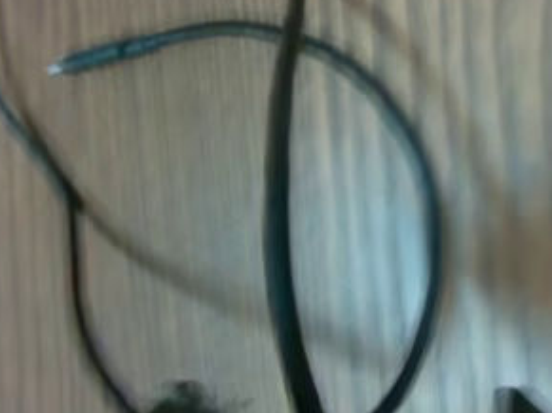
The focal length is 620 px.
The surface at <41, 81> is 0.000 m above the tabletop.
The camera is 0.163 m above the tabletop.
